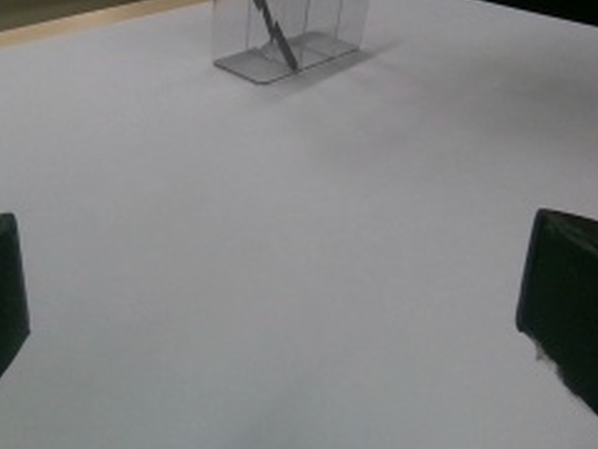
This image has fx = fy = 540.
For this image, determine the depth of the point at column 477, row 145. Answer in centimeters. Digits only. 36.0
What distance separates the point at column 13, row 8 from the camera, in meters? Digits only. 1.374
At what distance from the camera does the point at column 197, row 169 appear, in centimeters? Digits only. 30.1
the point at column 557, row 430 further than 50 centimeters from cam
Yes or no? No.
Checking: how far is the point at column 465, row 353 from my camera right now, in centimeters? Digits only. 22.4
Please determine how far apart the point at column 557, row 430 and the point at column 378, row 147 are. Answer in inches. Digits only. 7.4
